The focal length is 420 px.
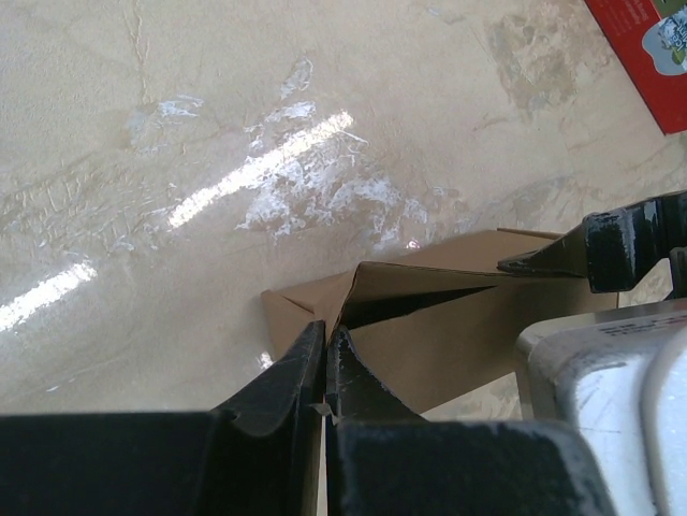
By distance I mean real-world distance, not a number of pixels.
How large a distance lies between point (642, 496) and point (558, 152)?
0.334m

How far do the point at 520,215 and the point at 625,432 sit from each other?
0.290m

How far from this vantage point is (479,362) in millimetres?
195

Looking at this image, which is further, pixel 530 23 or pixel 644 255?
pixel 530 23

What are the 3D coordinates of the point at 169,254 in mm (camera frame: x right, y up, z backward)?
(-104, 4, -239)

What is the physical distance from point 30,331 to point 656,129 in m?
0.510

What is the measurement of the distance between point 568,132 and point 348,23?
204 millimetres

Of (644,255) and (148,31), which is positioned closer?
(644,255)

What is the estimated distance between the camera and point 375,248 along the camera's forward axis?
0.285m

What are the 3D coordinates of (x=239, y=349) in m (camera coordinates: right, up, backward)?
(-0.067, -0.054, -0.253)

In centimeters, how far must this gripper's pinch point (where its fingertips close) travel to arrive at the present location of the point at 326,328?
1.2

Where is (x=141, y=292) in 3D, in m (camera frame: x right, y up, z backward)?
(-0.118, -0.018, -0.234)

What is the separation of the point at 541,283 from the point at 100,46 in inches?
10.36

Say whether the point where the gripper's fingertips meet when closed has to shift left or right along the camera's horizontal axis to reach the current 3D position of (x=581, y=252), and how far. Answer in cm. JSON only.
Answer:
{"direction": "right", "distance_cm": 8.5}

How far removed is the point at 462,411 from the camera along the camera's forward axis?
312 millimetres

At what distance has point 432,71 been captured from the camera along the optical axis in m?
0.300

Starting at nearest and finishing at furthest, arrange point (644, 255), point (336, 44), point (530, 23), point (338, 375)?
point (338, 375) → point (644, 255) → point (336, 44) → point (530, 23)

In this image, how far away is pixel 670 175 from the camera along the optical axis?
0.395 m

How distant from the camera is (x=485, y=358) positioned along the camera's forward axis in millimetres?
197

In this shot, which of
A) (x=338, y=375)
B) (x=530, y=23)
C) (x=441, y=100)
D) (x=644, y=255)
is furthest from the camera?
(x=530, y=23)

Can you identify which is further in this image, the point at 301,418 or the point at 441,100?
the point at 441,100

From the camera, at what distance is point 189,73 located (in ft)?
0.793

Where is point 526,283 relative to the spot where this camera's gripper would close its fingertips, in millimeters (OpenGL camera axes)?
(92, 14, -50)

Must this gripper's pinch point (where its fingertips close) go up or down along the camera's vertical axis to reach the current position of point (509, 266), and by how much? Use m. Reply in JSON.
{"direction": "up", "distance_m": 0.022}

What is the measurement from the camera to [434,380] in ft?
0.599

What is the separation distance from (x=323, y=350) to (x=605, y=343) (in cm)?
7.0

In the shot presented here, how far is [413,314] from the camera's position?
168 millimetres
